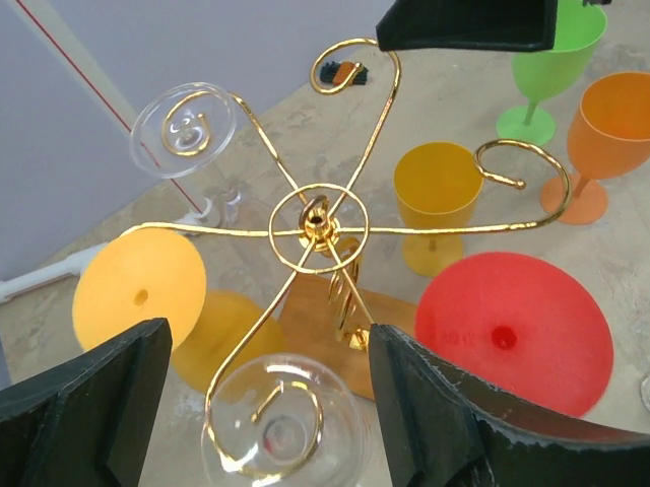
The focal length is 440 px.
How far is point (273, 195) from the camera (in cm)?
64.9
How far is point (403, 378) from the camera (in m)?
0.10
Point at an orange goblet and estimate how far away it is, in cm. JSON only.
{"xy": [632, 111], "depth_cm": 43.0}
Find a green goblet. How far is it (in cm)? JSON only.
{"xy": [547, 70], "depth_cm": 46.6}
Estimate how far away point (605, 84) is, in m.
0.42
